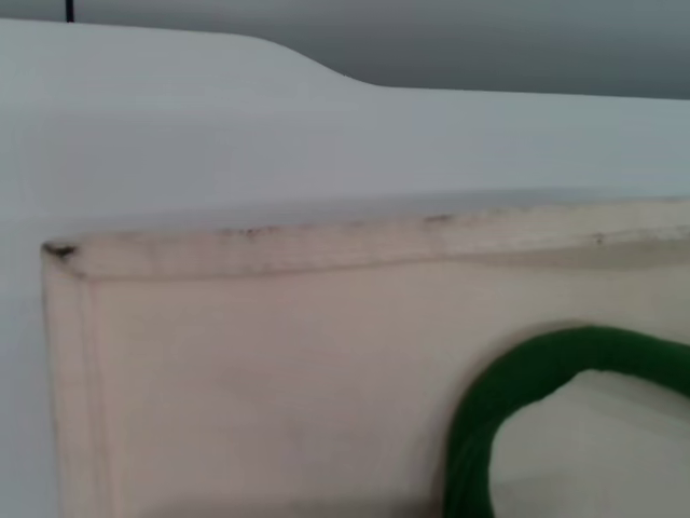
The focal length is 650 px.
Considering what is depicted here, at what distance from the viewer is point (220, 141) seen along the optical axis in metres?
0.18

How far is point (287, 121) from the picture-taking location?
0.638 ft

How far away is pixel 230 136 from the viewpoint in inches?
7.35

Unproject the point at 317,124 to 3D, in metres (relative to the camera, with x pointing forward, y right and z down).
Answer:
(0.197, -0.006, -0.041)

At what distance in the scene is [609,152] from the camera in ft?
0.72

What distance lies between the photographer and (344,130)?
7.82 inches

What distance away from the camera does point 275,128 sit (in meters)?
0.19

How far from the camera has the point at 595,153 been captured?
0.719ft

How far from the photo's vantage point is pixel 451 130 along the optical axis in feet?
0.69

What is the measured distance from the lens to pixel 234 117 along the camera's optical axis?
0.625 feet
